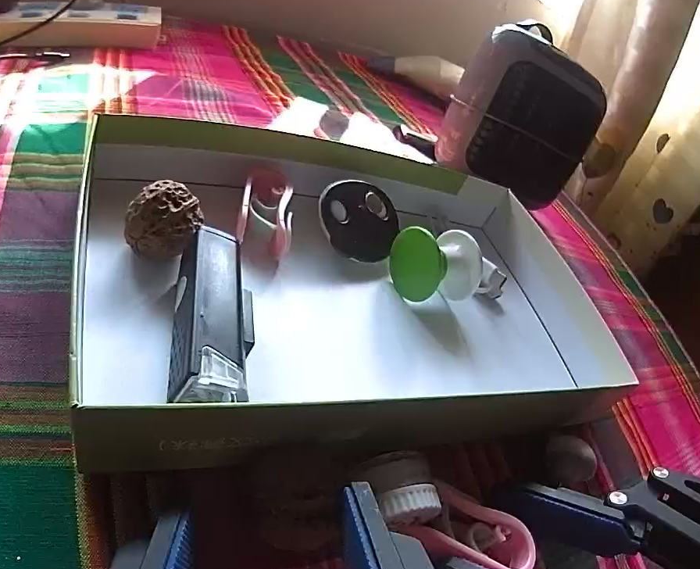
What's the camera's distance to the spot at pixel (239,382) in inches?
Roughly 4.7 in.

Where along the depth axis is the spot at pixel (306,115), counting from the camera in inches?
Roughly 13.4 in.

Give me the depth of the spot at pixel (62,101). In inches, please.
Roughly 9.5 in.

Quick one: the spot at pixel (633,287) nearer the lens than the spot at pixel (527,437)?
Nope.

